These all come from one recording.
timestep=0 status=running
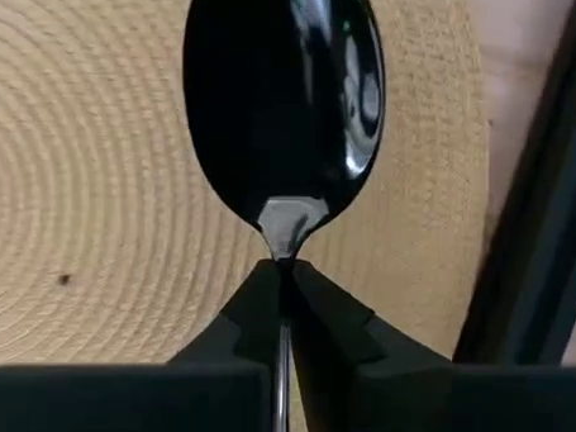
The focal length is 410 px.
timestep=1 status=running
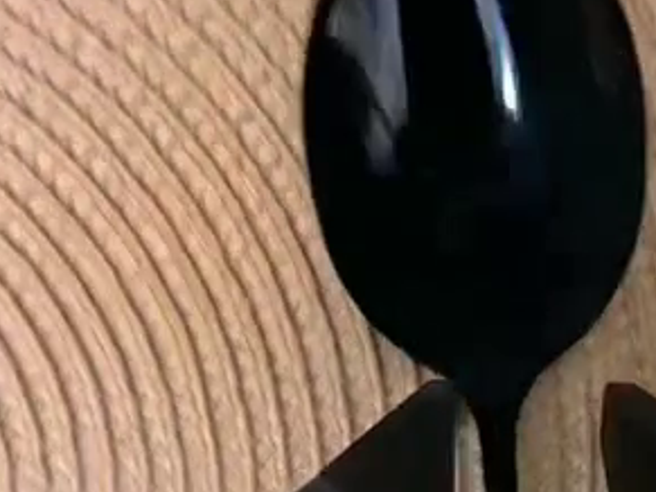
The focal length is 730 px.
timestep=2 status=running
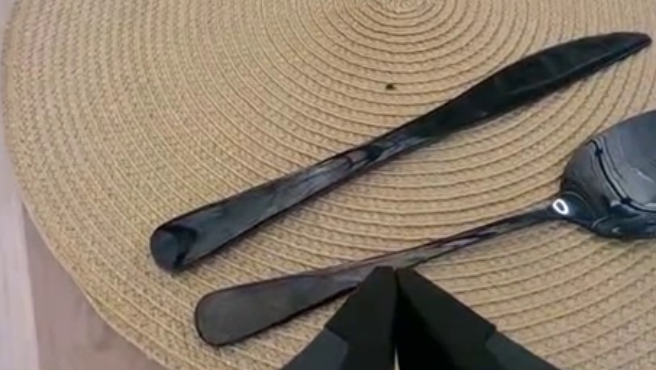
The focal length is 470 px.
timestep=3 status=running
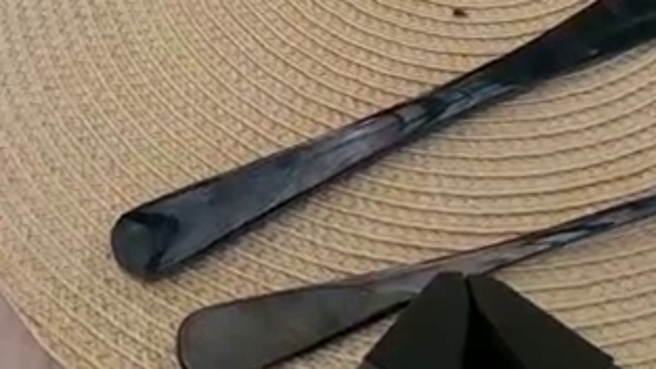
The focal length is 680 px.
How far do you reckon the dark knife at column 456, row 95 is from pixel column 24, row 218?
Pixel column 24, row 218 lies at a distance from the dark knife at column 456, row 95 of about 11.2 centimeters.
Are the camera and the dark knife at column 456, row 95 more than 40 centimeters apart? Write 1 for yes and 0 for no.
0
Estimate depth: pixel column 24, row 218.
Measured from the camera, pixel column 24, row 218 is 17.7 centimeters away.
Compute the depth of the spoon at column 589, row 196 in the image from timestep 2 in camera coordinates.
The distance between the lens and the spoon at column 589, row 196 in the image from timestep 2 is 15.9 centimeters.
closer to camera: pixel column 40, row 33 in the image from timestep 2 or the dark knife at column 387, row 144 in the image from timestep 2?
Measured from the camera, the closer of pixel column 40, row 33 in the image from timestep 2 and the dark knife at column 387, row 144 in the image from timestep 2 is the dark knife at column 387, row 144 in the image from timestep 2.
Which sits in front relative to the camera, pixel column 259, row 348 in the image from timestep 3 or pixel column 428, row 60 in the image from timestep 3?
Between pixel column 259, row 348 in the image from timestep 3 and pixel column 428, row 60 in the image from timestep 3, the lens is nearest to pixel column 259, row 348 in the image from timestep 3.
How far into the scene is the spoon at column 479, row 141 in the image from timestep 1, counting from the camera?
The range from the camera to the spoon at column 479, row 141 in the image from timestep 1 is 10.2 centimeters.
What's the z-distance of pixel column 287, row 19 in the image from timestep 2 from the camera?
The distance from the camera to pixel column 287, row 19 in the image from timestep 2 comes out to 20.9 centimeters.
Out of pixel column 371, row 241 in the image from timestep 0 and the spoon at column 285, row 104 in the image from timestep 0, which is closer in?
Comparing pixel column 371, row 241 in the image from timestep 0 with the spoon at column 285, row 104 in the image from timestep 0, the nearer to the camera is the spoon at column 285, row 104 in the image from timestep 0.
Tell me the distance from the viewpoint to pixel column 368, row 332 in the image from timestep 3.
From the look of it, pixel column 368, row 332 in the image from timestep 3 is 15.6 centimeters from the camera.
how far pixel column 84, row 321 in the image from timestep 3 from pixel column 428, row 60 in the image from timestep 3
A string stretched from pixel column 84, row 321 in the image from timestep 3 to pixel column 428, row 60 in the image from timestep 3 would measure 10.7 centimeters.
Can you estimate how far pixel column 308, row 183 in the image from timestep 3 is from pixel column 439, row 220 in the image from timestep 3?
distance from pixel column 439, row 220 in the image from timestep 3 to pixel column 308, row 183 in the image from timestep 3 is roughly 3.3 centimeters
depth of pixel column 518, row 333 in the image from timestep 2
Measured from the camera, pixel column 518, row 333 in the image from timestep 2 is 14.7 centimeters away.
